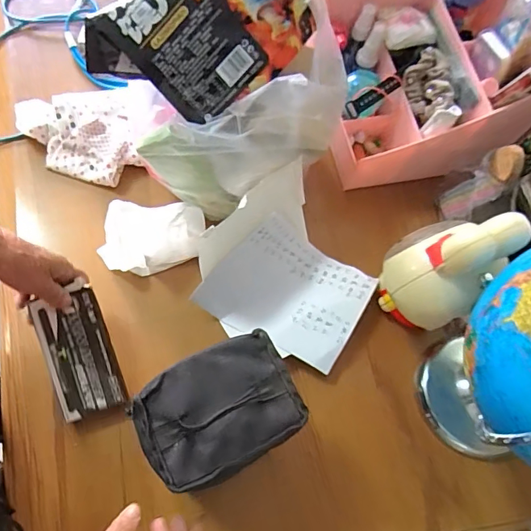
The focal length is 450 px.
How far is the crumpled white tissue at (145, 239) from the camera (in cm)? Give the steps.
Edge pixels: (104, 228), (206, 228)
Actual span ≈ 13.4 cm
Span in pixels = 206 - 104 = 102 px
Distance = focal length * actual span / span in pixels = 450 * 13.4 / 102 = 59.1 cm
